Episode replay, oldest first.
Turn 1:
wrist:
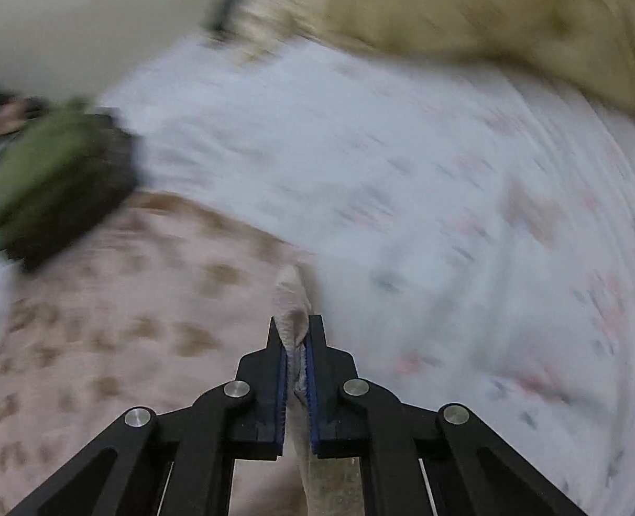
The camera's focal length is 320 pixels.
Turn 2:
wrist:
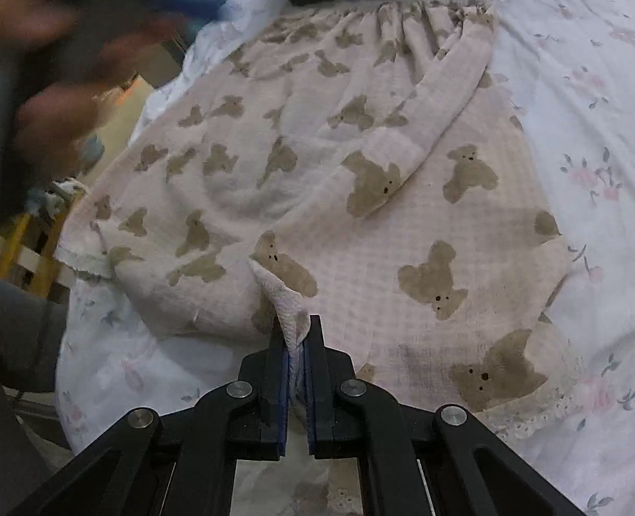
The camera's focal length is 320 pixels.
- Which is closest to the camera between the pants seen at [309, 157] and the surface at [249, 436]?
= surface at [249, 436]
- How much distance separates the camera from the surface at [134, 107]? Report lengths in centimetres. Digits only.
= 174.2
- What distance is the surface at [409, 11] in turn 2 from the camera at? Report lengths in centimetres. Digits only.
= 29.2
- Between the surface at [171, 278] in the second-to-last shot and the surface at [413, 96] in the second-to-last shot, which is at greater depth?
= surface at [413, 96] in the second-to-last shot
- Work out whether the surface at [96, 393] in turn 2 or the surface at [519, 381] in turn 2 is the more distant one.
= surface at [96, 393] in turn 2
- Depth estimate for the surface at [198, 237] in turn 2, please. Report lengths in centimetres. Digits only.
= 25.2
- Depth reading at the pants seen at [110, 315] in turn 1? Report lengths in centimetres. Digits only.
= 29.7
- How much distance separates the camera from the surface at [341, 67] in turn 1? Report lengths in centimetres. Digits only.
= 44.9
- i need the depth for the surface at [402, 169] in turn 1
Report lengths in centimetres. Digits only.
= 28.3
